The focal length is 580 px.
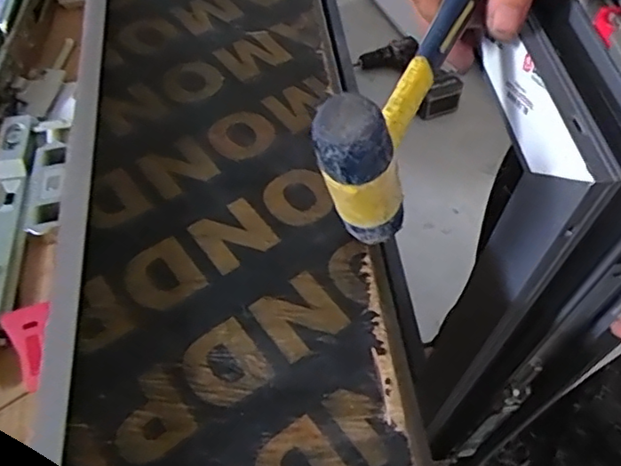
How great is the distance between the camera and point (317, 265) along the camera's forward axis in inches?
10.44

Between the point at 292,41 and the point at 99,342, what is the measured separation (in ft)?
0.705

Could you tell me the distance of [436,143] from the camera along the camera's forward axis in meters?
1.544

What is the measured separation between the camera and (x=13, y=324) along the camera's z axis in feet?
0.759

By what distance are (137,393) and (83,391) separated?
20 millimetres

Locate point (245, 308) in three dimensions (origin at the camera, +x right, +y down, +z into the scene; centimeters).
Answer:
(-2.8, 3.3, 25.4)

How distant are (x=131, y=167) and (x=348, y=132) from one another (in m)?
0.141

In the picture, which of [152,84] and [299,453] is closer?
[299,453]

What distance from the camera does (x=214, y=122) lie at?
0.318 metres

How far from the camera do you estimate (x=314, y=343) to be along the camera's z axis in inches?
9.61

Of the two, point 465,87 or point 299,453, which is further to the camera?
point 465,87

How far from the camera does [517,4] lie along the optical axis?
0.268 meters

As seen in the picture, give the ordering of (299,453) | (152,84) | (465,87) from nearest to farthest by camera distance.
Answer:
(299,453), (152,84), (465,87)

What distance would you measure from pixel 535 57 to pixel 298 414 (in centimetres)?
19.3

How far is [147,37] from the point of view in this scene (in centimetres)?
36.0

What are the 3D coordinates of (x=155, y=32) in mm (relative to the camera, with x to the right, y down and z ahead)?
(-97, -125, 363)

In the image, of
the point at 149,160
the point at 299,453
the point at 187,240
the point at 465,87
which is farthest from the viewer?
the point at 465,87

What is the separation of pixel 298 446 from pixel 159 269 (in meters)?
0.101

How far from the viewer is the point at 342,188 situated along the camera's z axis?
225 mm

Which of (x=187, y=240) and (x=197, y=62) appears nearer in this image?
(x=187, y=240)

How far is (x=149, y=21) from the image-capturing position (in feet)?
1.207

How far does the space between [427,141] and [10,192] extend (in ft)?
4.463

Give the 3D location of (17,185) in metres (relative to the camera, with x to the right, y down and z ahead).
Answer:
(-0.139, -0.022, 0.278)
